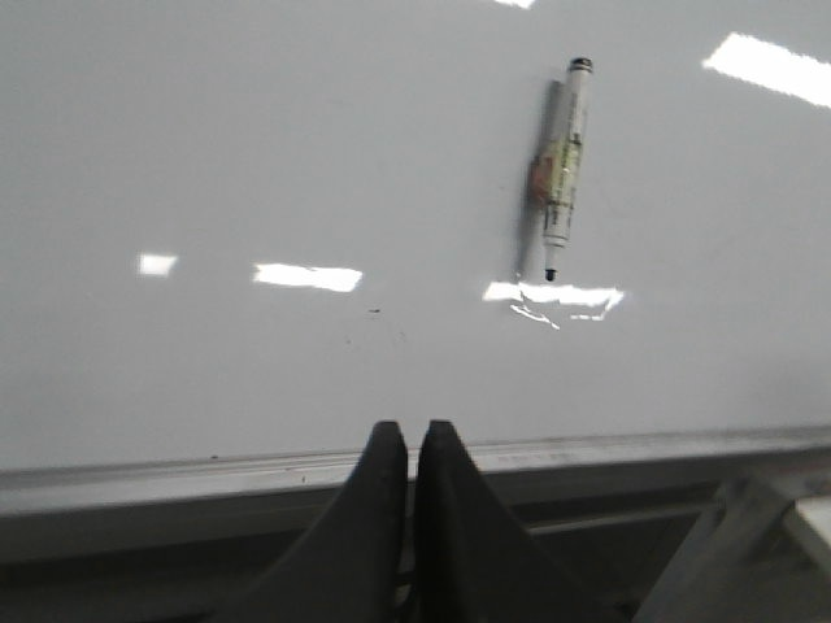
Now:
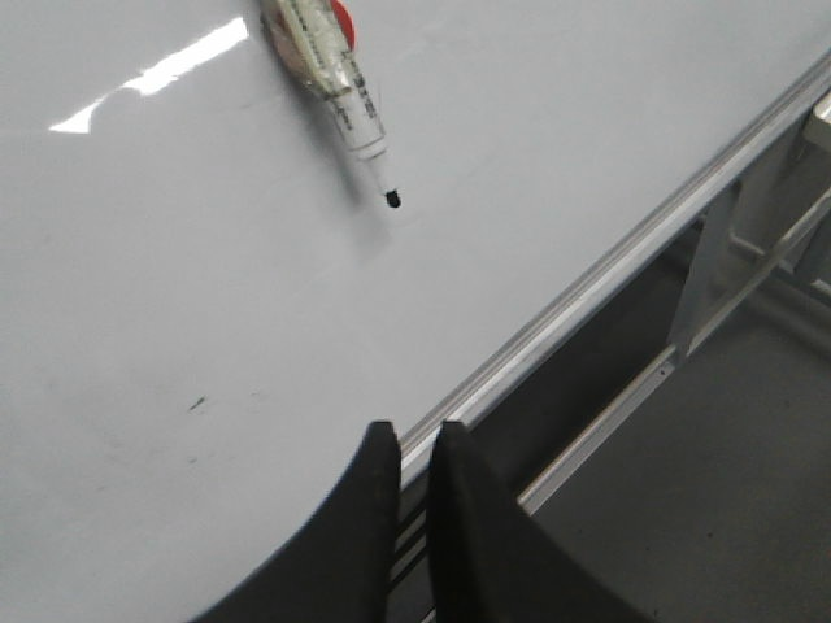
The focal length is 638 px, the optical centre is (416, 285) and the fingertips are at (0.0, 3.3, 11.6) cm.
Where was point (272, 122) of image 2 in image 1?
[508, 203]
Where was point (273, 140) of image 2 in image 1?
[503, 211]
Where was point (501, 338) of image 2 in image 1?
[543, 431]
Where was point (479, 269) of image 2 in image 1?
[559, 371]
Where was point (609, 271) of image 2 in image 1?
[631, 448]
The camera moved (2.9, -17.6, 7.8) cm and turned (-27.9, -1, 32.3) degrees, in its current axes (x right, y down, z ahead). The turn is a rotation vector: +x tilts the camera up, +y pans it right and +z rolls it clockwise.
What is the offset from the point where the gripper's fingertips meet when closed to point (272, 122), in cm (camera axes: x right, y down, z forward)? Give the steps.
Same point in image 1: (508, 203)
Lens distortion: small
Corrected for the turn = (508, 203) rotated by (27.9, 1, -32.3) degrees = (369, -200)
Parallax in y = -200 - 122 = -322 px
Pixels from centre = -200 - 285 = -485 px
Depth = (focal length · move down - pixels from centre · move ahead) / parallax = (638 · (-17.6) - (-485) · 7.8) / (-322) = (-11228.8 - (-3783)) / (-322) = -7445.8 / (-322) = 23.1 cm
Right of the camera = (x - centre x) · depth / focal length = (272 - 416) · 23.1 / 638 = -5.2 cm
Down from the camera = (y - centre y) · depth / focal length = (122 - 285) · 23.1 / 638 = -5.9 cm
Offset = (right, down, depth) - fingertips = (-5.2, -5.9, 23.1) - (0.0, 3.3, 11.6) = (-5.2, -9.2, 11.5) cm
If I closed now, would that point be between the fingertips? no
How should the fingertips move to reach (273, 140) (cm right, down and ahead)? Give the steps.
Same point in image 1: (503, 211)
Lens distortion: small
Corrected for the turn = (503, 211) rotated by (27.9, 1, -32.3) degrees = (370, -186)
Parallax in y = -186 - 140 = -326 px
Pixels from centre = -186 - 285 = -471 px
Depth = (focal length · move down - pixels from centre · move ahead) / parallax = (638 · (-17.6) - (-471) · 7.8) / (-326) = (-11228.8 - (-3673.8)) / (-326) = -7555 / (-326) = 23.2 cm
Right of the camera = (x - centre x) · depth / focal length = (273 - 416) · 23.2 / 638 = -5.2 cm
Down from the camera = (y - centre y) · depth / focal length = (140 - 285) · 23.2 / 638 = -5.3 cm
Offset = (right, down, depth) - fingertips = (-5.2, -5.3, 23.2) - (0.0, 3.3, 11.6) = (-5.2, -8.6, 11.6) cm
If I closed now, would that point be between the fingertips? no
